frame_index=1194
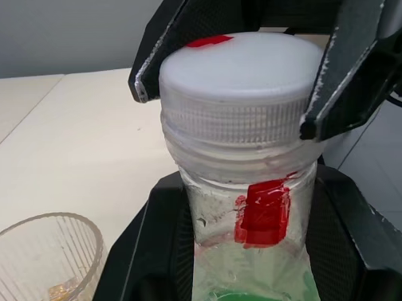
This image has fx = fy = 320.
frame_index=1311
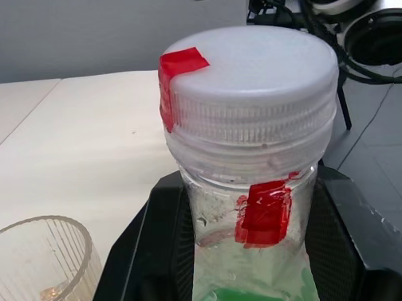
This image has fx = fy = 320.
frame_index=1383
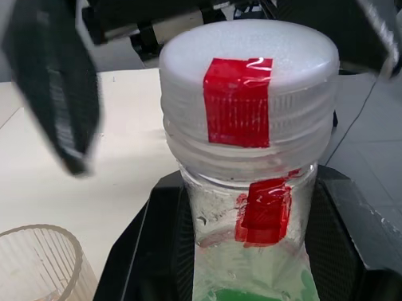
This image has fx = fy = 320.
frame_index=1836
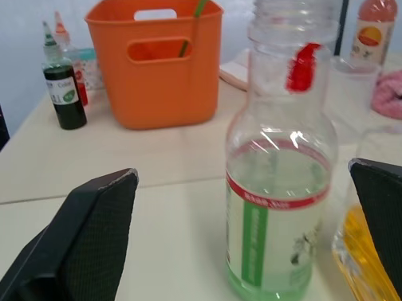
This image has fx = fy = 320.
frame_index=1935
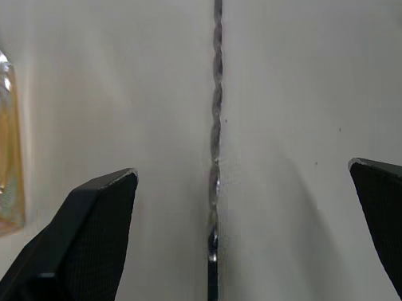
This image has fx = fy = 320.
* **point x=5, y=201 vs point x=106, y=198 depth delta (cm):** 4.7
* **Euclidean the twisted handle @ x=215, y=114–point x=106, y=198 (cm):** 8.8
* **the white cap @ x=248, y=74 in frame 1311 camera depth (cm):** 6.0
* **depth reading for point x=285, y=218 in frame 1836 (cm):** 16.8
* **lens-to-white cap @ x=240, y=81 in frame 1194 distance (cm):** 5.8
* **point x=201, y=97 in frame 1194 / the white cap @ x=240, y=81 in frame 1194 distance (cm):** 0.8
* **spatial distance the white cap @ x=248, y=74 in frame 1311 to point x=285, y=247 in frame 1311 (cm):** 4.6
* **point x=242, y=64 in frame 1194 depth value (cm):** 6.4
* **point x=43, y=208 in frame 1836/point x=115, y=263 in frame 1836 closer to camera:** point x=115, y=263 in frame 1836
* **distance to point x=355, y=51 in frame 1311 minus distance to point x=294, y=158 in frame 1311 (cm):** 20.4
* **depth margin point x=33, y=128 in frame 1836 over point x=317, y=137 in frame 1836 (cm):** 30.1
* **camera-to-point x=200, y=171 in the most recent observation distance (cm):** 14.1
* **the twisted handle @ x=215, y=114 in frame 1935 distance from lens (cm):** 15.4
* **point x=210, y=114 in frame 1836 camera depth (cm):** 43.6
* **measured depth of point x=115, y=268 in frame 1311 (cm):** 6.1
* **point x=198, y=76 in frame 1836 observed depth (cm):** 39.6
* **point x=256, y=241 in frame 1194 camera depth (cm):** 7.1
